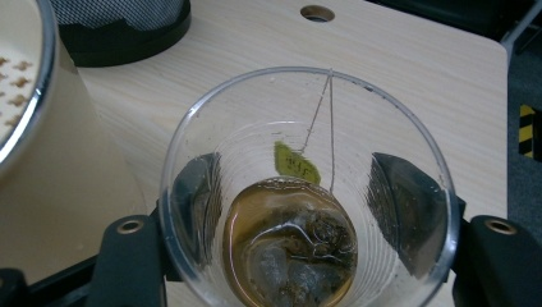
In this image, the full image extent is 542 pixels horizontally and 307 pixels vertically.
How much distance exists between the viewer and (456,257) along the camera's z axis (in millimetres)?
72

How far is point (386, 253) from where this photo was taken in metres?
0.110

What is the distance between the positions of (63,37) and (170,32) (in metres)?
0.101

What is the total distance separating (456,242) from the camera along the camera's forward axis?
0.236 ft

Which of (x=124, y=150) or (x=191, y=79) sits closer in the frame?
(x=124, y=150)

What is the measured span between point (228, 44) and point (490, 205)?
0.305 m

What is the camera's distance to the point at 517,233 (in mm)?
65

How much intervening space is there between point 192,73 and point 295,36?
14.3 cm

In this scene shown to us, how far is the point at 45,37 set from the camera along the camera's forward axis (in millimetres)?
99

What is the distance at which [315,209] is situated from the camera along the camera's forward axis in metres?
0.147

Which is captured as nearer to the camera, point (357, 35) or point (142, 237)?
point (142, 237)

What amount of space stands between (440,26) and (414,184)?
1.319 ft

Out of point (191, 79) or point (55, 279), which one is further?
point (191, 79)

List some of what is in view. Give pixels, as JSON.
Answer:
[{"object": "clear plastic cup", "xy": [309, 192]}]

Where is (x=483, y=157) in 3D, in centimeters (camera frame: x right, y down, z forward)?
(19.5, 0.4, 25.2)

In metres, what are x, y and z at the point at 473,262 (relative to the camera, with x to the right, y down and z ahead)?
(0.047, 0.025, 0.063)

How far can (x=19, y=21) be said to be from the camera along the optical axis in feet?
0.416

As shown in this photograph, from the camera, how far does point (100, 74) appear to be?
0.282 metres
